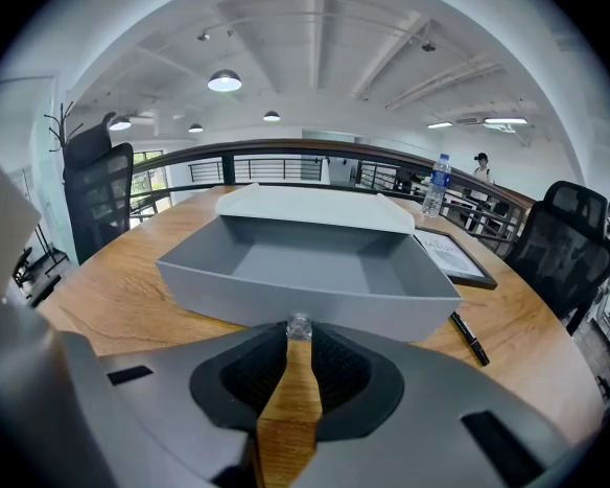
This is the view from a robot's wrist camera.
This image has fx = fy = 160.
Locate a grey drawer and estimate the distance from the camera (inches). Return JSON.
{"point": [302, 295], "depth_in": 4.2}

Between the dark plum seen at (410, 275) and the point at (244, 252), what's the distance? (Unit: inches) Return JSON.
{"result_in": null}

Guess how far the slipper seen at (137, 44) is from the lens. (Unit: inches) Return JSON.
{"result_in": null}

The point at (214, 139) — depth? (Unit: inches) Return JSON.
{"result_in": 177.1}

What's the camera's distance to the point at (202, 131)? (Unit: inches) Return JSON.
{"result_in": 166.6}

